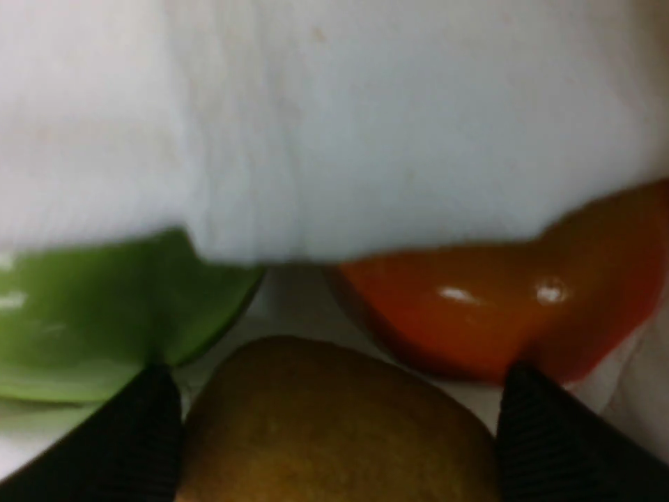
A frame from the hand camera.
### Tell me if the orange-red fruit @ column 506, row 299 is beyond 17 centimeters from the camera. Yes or no?
no

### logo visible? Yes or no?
no

### Work out how far point column 573, row 242 is from the camera's viewpoint. Tell me briefly.
I'd say 11 centimeters.

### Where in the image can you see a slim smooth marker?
This image doesn't seem to have a slim smooth marker in it.

